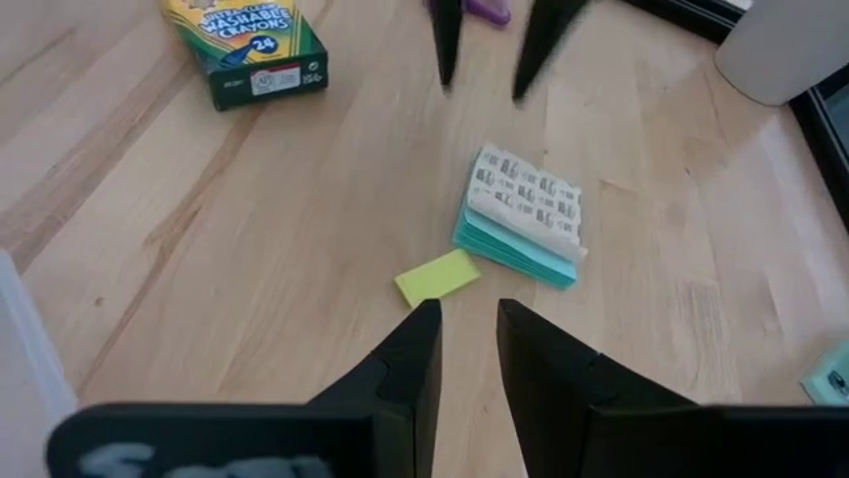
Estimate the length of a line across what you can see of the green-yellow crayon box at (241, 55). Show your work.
Physical size ≈ 7.2 cm
Edge pixels: (195, 55), (326, 55)
Apparent size = 326 − 195 = 131 px
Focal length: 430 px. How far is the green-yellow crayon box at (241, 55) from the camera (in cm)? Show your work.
Distance = focal length × physical size / apparent size = 430 × 7.2 / 131 = 23.6 cm
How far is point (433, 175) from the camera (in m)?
0.272
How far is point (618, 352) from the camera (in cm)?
24.4
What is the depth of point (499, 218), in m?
0.251
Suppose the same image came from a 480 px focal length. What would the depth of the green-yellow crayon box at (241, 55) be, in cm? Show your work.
Distance = focal length × physical size / apparent size = 480 × 7.2 / 131 = 26.4 cm
